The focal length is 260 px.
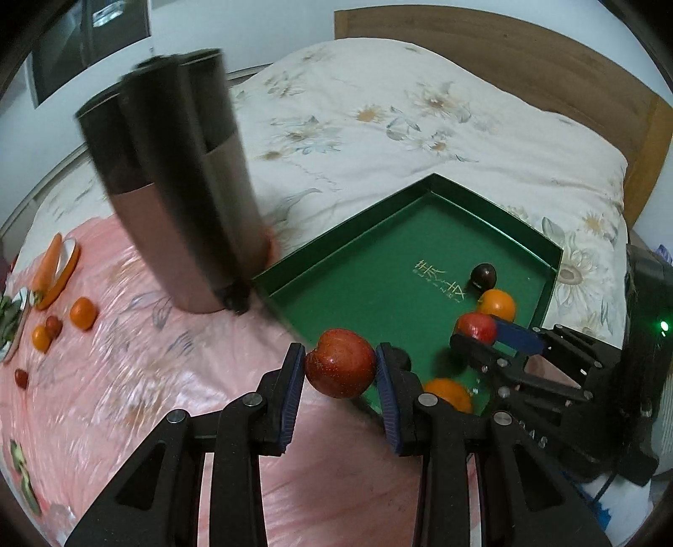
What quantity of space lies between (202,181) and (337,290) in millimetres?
163

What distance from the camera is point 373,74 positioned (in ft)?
1.830

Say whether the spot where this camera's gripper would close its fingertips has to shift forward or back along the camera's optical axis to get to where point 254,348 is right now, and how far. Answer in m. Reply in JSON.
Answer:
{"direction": "forward", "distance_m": 0.077}

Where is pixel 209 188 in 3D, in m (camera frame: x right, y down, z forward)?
(-0.065, -0.049, 0.114)

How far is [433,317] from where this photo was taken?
22.1 cm

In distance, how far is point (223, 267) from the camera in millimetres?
147

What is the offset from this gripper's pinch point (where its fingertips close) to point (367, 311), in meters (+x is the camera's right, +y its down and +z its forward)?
(0.027, -0.010, 0.098)

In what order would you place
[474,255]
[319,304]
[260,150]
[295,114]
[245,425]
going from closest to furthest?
[245,425]
[319,304]
[474,255]
[260,150]
[295,114]

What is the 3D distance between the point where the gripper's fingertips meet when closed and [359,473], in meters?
0.090

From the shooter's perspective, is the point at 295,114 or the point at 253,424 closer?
the point at 253,424

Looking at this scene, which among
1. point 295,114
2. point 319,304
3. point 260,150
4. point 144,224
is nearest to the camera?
point 144,224

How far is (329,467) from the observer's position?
0.456 feet

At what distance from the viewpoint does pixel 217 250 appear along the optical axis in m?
0.137

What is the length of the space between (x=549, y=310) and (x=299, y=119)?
0.637 metres

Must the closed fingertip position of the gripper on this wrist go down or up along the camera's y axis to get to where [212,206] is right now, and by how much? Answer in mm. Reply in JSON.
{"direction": "up", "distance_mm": 76}

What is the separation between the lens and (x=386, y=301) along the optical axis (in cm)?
23.5

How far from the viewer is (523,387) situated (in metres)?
0.105

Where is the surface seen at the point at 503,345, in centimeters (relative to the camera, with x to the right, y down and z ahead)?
(14.5, 5.4, 18.9)

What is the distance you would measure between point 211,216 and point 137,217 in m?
0.090

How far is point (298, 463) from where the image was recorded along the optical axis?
14.1 cm

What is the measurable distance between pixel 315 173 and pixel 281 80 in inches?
26.79

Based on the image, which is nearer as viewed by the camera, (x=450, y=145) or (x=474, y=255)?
(x=474, y=255)

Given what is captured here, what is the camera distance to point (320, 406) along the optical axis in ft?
0.552

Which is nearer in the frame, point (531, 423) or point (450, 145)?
point (531, 423)

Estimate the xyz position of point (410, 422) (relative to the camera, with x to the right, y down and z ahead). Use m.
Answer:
(0.023, 0.043, 0.070)

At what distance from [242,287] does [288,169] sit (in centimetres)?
23.5

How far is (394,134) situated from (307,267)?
15.56 inches
